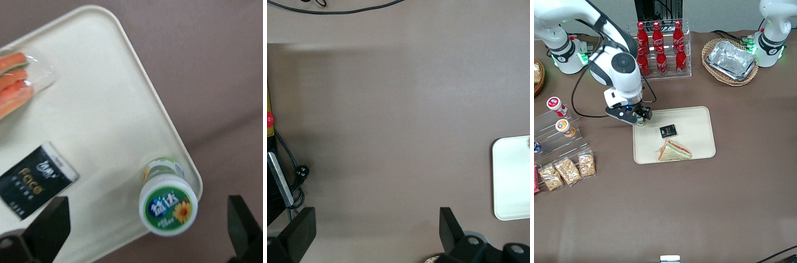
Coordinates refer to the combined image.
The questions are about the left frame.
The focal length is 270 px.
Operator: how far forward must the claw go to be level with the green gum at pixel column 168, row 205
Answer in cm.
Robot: 5.6 centimeters
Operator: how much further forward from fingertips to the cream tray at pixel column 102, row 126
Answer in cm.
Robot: 16.3 centimeters
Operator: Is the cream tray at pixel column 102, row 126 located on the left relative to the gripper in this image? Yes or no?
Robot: yes
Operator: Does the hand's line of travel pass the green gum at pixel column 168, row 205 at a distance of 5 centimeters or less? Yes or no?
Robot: yes
